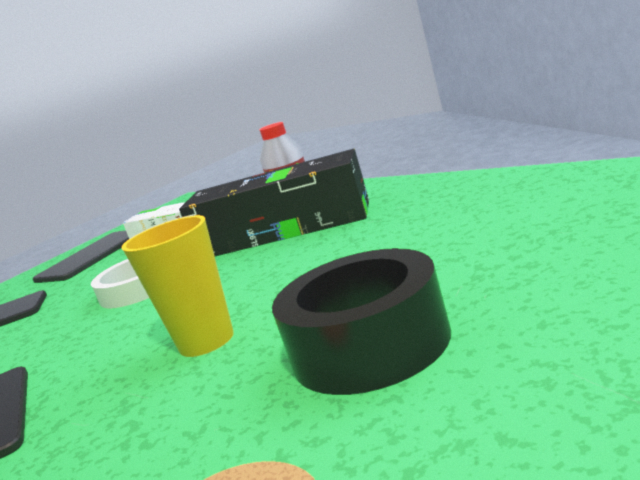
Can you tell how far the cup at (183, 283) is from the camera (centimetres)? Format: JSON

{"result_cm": 48.8}

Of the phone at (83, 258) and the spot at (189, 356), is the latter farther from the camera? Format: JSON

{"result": false}

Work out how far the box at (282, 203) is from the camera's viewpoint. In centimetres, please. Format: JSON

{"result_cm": 71.8}

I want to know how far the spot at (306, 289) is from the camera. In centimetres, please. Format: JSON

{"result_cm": 45.3}

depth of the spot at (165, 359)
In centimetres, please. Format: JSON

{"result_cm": 52.5}

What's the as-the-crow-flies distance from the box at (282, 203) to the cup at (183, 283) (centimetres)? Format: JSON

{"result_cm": 24.9}

